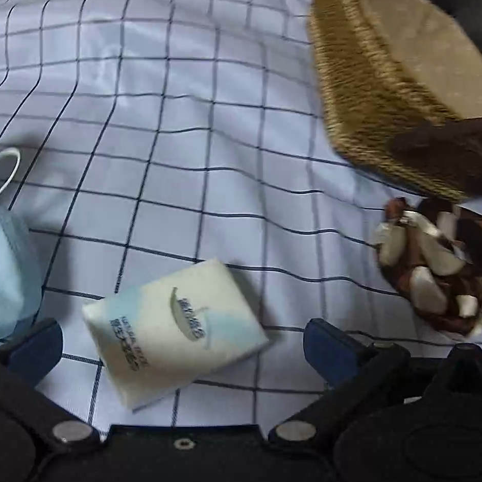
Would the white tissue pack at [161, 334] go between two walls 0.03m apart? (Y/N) N.
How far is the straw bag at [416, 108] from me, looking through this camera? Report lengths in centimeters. Around 18.3cm.
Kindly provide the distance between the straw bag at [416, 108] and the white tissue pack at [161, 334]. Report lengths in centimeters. Estimated: 18.4cm.
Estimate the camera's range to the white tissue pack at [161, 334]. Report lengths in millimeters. 159mm or so.
